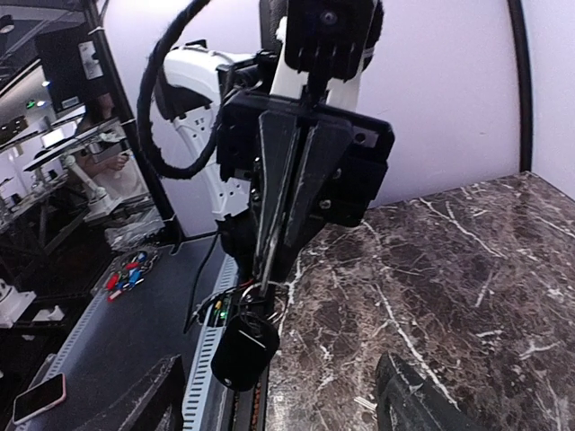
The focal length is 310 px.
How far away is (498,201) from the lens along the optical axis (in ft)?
1.905

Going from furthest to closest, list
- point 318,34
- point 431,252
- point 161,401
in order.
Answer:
point 431,252, point 318,34, point 161,401

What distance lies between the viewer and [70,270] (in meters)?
2.520

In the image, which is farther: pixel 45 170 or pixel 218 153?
pixel 45 170

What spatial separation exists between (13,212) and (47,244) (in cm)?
57.9

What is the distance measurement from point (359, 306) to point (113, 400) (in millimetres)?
437

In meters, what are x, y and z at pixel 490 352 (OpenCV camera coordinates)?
(0.277, 0.179, 0.311)

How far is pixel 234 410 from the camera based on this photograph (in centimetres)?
35.7

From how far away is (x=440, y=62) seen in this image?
1.966 feet

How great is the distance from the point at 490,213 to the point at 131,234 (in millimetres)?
961

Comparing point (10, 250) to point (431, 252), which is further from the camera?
point (10, 250)

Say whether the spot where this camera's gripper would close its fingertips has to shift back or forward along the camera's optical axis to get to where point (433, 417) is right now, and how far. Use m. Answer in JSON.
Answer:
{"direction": "back", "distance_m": 0.039}

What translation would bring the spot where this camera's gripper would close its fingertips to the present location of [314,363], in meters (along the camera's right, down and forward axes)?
(0.050, 0.153, 0.301)

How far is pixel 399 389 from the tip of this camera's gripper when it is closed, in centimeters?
4.0

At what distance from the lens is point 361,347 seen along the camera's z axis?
15.52 inches

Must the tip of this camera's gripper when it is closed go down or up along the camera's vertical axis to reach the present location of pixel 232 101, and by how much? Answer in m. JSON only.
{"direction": "up", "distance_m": 0.114}

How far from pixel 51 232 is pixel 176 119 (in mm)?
3623

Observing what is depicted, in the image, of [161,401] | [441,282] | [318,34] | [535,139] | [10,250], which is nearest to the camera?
[161,401]

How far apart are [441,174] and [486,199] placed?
6.12 inches

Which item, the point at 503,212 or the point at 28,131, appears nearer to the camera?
the point at 503,212

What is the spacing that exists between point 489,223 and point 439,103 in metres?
0.313

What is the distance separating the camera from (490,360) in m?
0.300

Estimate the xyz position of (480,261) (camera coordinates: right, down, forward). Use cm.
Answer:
(35.1, 8.0, 45.4)

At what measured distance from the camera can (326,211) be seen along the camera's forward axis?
0.591 feet

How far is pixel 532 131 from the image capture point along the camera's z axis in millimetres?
622

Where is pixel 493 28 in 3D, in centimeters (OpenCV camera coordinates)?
(53.9, -47.1, 54.0)

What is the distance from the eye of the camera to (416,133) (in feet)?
2.246
